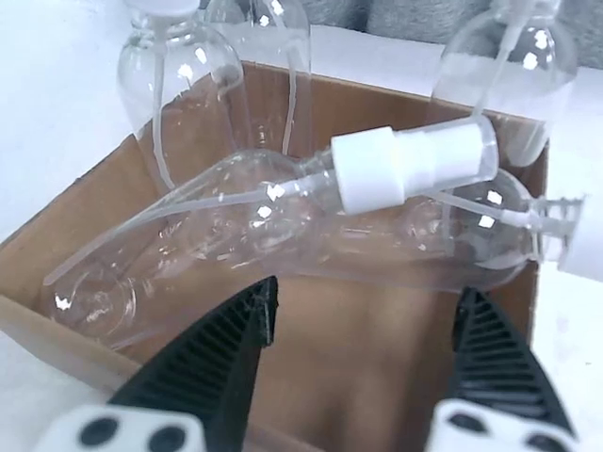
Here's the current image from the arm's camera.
closest to lens, the point at (31, 298) or the point at (44, 200)	the point at (31, 298)
depth reading for the point at (407, 332)	18.2 centimetres
distance camera to the point at (555, 257)	12.9 centimetres
estimated depth of the point at (45, 209)	15.4 centimetres
the point at (115, 288) camera distance	18.3 centimetres
the point at (261, 416) z distance from camera	15.9 centimetres
3D distance between the point at (115, 288) and the point at (31, 298)	3.4 centimetres
